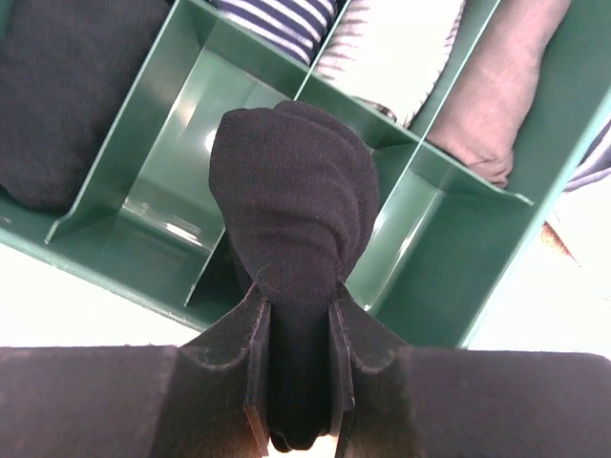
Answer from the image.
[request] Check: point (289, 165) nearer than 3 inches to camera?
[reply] No.
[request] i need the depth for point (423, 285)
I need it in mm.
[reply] 226 millimeters.
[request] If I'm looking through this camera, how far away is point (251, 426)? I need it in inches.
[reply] 2.7 inches.
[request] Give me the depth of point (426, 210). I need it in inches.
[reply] 9.8 inches.
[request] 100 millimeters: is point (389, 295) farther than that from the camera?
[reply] Yes.
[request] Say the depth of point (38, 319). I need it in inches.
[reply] 8.9 inches.
